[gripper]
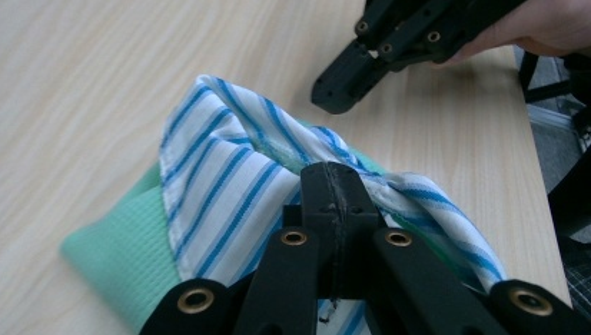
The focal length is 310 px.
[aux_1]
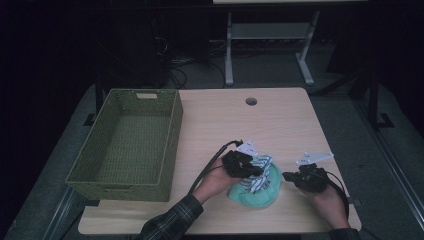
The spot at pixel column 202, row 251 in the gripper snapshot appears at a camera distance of 12.5 cm.
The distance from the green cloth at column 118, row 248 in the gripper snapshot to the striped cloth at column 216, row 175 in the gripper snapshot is 6.5 cm.
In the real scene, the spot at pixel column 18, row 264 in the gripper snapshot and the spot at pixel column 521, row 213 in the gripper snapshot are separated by 27.0 cm, point to point.
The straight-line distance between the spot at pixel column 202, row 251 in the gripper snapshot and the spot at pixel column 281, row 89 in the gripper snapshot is 13.1 cm.
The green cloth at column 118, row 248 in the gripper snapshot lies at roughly 14.3 cm from the camera.
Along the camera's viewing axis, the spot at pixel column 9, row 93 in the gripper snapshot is 18.5 cm out.
